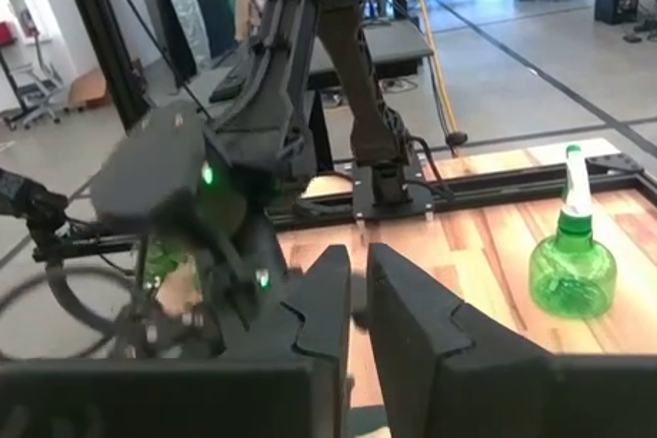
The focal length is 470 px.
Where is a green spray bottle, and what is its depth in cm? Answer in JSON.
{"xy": [573, 264], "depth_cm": 48.9}
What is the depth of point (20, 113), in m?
5.273
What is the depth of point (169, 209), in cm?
22.7
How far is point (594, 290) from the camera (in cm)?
48.4
